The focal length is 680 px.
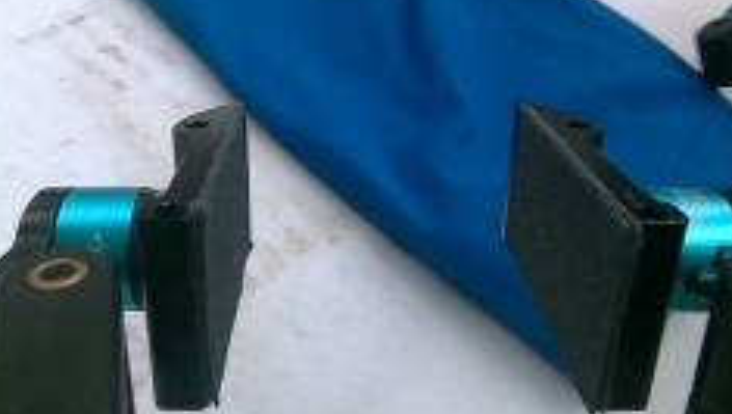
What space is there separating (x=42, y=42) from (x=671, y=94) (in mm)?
247

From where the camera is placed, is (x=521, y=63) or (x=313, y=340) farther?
(x=521, y=63)

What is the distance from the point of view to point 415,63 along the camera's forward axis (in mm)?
266

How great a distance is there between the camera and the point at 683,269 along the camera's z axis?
85mm

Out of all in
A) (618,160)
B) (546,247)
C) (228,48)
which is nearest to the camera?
(546,247)

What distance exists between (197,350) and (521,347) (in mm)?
139

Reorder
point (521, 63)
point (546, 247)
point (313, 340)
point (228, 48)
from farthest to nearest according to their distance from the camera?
1. point (521, 63)
2. point (228, 48)
3. point (313, 340)
4. point (546, 247)

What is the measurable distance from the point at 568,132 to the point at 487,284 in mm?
110

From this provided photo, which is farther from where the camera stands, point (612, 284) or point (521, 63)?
point (521, 63)

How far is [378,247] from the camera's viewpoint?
0.211 meters

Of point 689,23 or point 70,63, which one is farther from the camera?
point 689,23

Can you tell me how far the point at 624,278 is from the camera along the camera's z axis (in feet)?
0.267

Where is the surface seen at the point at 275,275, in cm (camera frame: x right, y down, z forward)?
(-2.6, 1.9, 19.4)

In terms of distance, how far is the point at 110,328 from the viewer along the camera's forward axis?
6.3cm

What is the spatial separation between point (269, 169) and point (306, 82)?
1.64 inches

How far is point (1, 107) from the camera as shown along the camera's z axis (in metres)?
0.201

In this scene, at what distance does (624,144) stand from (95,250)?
0.775ft

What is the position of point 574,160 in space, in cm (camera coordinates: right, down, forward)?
(2.8, -0.7, 9.4)

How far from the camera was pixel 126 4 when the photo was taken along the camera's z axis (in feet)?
0.804

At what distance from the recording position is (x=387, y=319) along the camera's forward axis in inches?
7.74

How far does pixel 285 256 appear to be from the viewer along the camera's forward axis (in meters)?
0.199

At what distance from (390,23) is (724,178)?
0.142 meters

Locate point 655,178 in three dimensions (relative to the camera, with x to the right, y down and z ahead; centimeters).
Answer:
(10.8, -1.1, 26.0)
